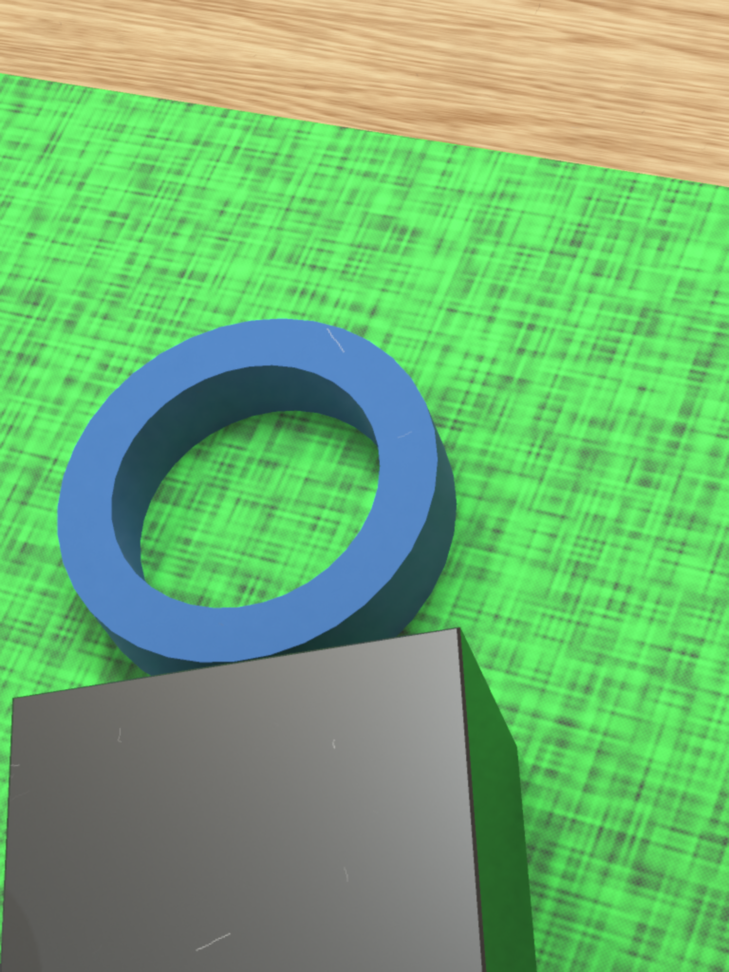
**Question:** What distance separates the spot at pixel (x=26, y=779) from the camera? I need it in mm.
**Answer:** Depth: 508 mm.

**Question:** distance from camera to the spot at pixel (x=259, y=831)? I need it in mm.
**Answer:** About 487 mm from the camera.

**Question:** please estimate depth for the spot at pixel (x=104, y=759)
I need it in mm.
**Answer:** The spot at pixel (x=104, y=759) sits about 506 mm away.

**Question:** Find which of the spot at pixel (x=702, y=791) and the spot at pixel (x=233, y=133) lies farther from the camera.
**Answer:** The more distant is the spot at pixel (x=233, y=133).

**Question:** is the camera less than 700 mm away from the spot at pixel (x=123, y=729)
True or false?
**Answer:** true

